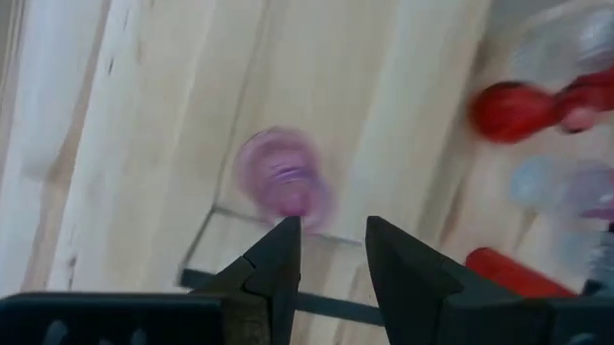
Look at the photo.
The surface at [232, 235] appears at a camera distance of 0.34 m.
From the look of it, the surface at [330, 9] is 0.28 m from the camera.
In camera coordinates, the surface at [34, 235] has a depth of 0.31 m.
Looking through the camera, the surface at [50, 239] is about 0.32 m away.
Along the camera's viewing axis, the surface at [554, 29] is 0.37 m out.
